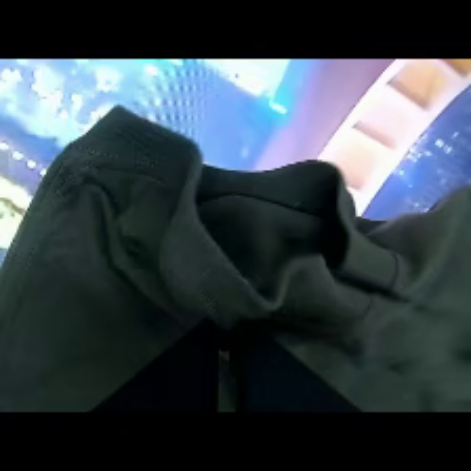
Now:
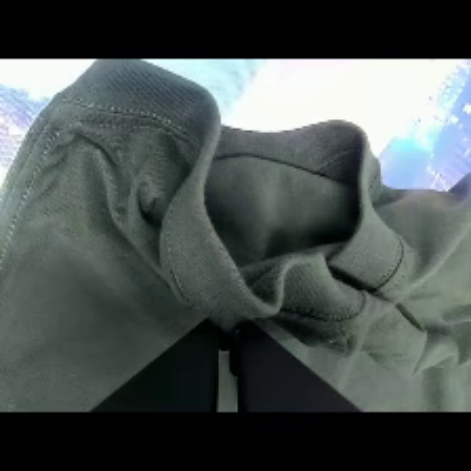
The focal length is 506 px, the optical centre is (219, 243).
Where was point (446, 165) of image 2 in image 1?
[418, 195]
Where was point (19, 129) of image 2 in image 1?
[37, 172]
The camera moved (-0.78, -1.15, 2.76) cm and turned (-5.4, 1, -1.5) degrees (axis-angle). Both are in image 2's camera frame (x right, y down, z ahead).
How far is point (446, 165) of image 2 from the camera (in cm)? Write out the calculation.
In image 1: (418, 195)
Lens distortion: small
Without the rotation = (418, 195) rotated by (5.4, -1, 1.5) degrees = (412, 152)
Parallax in x = 412 - 446 = -34 px
Pixels from centre = 412 - 219 = 193 px
Depth = (focal length · move right - pixels from centre · move ahead) / parallax = (506 · (-0.78) - 193 · 2.76) / (-34) = (-394.68 - 532.68) / (-34) = -927.36 / (-34) = 27.3 cm
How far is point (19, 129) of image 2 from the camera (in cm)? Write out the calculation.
In image 1: (37, 172)
Lens distortion: small
Without the rotation = (37, 172) rotated by (5.4, -1, 1.5) degrees = (26, 117)
Parallax in y = 117 - 129 = -12 px
Pixels from centre = 117 - 243 = -126 px
Depth = (focal length · move down - pixels from centre · move ahead) / parallax = (506 · (-1.15) - (-126) · 2.76) / (-12) = (-581.9 - (-347.76)) / (-12) = -234.14 / (-12) = 19.5 cm
